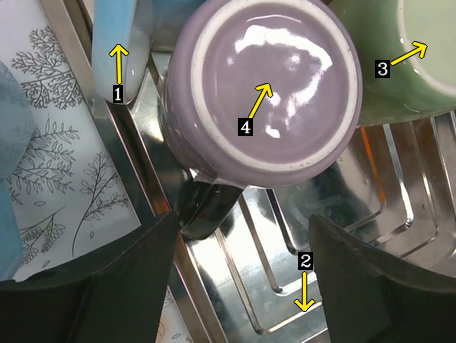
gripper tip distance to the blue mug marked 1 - 9.3 centimeters.
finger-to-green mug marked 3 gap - 11.3 centimeters.
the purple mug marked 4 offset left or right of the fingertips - 1.0 centimeters right.
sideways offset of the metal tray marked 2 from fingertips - 4.6 centimeters right.
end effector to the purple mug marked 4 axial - 2.4 centimeters.
